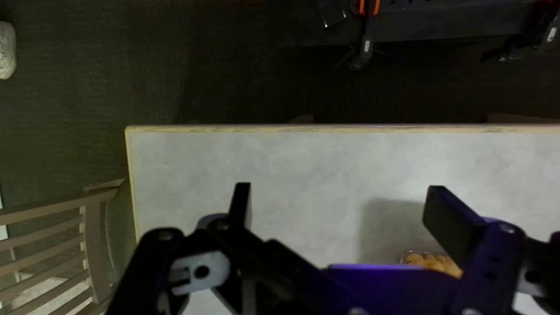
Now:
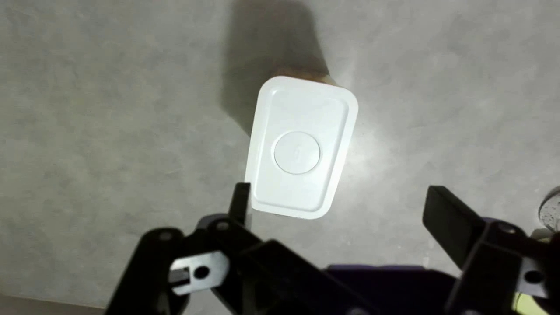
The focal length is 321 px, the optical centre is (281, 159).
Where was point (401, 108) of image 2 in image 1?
hidden
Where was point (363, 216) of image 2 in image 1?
out of view
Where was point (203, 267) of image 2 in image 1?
on the gripper
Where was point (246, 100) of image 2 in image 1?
hidden
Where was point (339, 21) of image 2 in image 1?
hidden
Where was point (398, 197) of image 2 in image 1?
out of view
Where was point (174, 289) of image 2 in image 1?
on the gripper
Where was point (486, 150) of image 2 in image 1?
out of view
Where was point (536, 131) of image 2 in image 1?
out of view
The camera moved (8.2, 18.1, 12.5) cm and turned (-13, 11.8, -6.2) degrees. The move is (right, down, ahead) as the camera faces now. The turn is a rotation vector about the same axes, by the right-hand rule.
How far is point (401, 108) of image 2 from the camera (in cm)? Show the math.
Match in image 1: hidden, so can't triangulate
Depth by eye: about 49.7 cm
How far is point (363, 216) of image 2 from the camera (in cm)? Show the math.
Match in image 1: out of view, so can't triangulate
Depth by eye: about 57.6 cm
